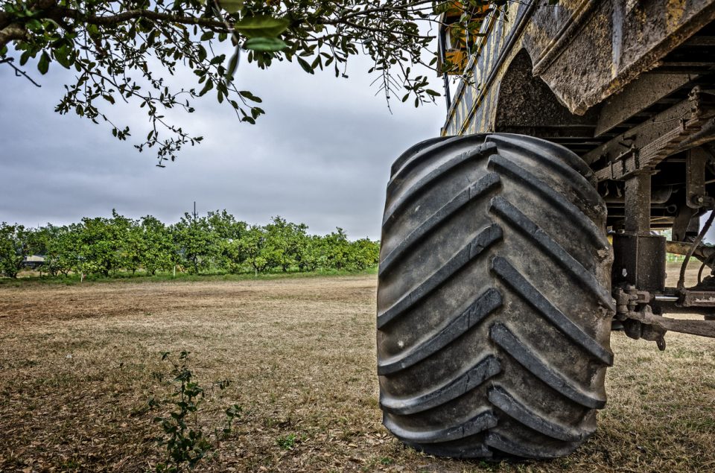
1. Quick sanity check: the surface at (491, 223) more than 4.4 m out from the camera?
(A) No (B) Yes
A
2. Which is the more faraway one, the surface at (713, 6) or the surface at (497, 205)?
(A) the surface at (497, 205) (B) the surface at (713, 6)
A
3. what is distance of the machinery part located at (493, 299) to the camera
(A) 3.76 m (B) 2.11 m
B
